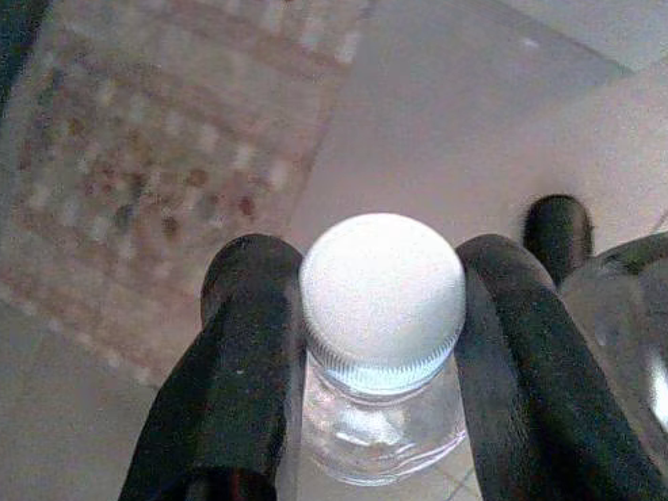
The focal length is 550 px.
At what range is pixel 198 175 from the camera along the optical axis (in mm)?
706

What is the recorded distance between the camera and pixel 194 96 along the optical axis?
69.1cm

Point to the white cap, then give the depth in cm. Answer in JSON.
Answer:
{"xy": [382, 291], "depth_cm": 8.8}

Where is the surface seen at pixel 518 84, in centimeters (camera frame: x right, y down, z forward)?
(20.0, -18.0, 58.5)

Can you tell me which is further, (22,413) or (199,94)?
(22,413)

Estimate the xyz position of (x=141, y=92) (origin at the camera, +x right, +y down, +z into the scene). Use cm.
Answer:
(-25.1, -20.6, 70.9)

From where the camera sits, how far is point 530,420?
0.204 ft

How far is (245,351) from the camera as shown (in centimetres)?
6.6

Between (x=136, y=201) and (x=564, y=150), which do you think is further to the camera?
(x=136, y=201)

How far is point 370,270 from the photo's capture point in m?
0.089

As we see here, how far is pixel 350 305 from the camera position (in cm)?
8.6

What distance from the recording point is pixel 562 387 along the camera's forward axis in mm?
61

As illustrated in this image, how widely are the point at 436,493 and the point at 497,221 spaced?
13.71 inches

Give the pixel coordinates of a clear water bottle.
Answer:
(382, 360)

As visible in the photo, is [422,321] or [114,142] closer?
[422,321]

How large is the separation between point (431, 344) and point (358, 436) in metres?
0.039

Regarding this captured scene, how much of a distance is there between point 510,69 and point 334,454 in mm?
558

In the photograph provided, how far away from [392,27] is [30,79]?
0.505 meters

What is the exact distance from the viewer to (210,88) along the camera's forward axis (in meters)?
0.684
